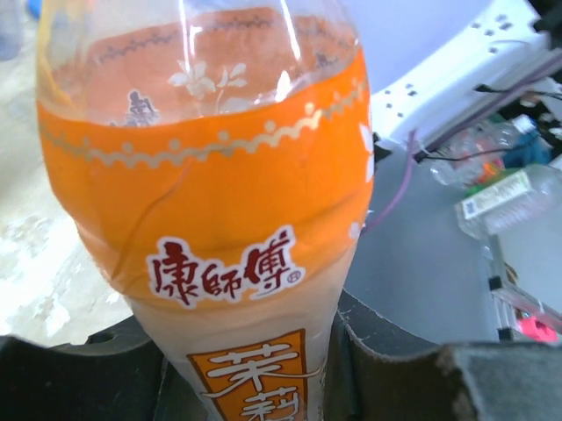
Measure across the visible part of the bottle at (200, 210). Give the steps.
Actual size ≈ 4.9 cm
Edge pixels: (67, 210), (366, 210)
Size in pixels = 366 - 67 = 299 px
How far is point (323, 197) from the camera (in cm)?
5.2
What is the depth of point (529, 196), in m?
0.660
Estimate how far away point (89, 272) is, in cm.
33.0
